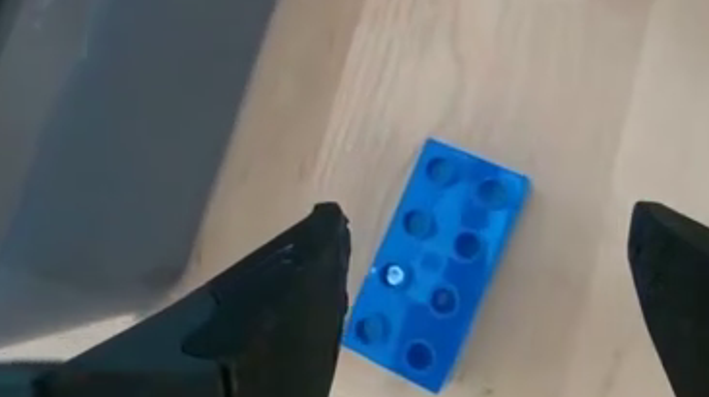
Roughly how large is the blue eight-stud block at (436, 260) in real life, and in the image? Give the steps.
Real span ≈ 6.3 cm
Opposite edges: (389, 370), (481, 157)
Apparent span = √((481 - 389)² + (370 - 157)²) = 232 px
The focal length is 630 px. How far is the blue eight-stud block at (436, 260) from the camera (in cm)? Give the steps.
Depth = focal length · real span / apparent span = 630 · 6.3 / 232 = 17.1 cm
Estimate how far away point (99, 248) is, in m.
0.163
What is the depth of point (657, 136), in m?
0.186
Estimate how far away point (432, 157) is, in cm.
17.8
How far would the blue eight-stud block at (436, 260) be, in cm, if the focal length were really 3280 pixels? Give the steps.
Depth = focal length · real span / apparent span = 3280 · 6.3 / 232 = 89.1 cm
